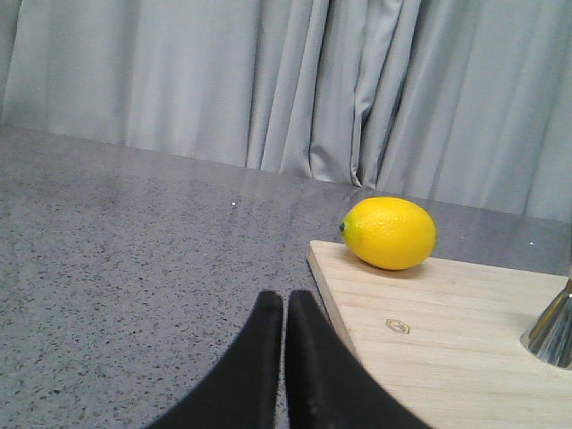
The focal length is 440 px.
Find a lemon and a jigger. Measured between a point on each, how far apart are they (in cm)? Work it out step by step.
Lemon: pixel (390, 232), depth ≈ 36.9 cm
Jigger: pixel (547, 340), depth ≈ 31.0 cm
Offset across the image ≈ 11.8 cm
Depth offset = 36.9 − 31.0 = 5.9 cm
Distance = √(offset across the image² + depth offset²) = √(11.8² + 5.9²) = 13.2 cm
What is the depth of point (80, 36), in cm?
64.9
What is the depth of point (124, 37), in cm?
67.2
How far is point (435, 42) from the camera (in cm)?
70.9
